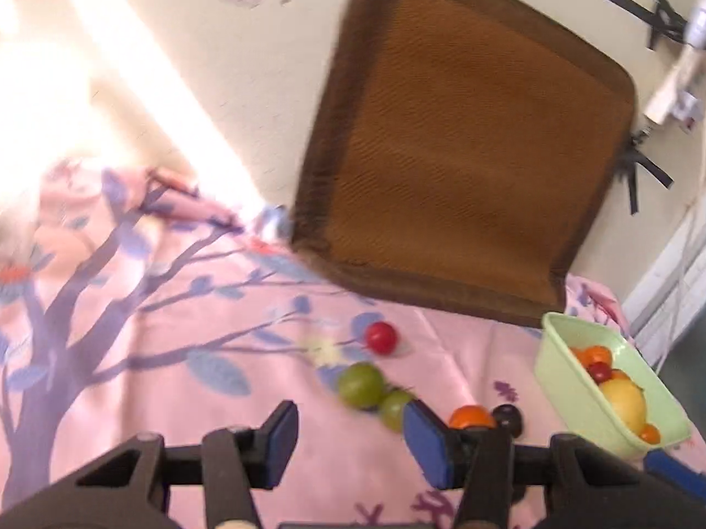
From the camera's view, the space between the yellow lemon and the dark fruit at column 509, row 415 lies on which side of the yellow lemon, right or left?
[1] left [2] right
1
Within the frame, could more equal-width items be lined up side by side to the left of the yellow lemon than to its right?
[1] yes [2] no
1
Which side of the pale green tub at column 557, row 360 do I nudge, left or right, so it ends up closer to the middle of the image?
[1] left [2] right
2
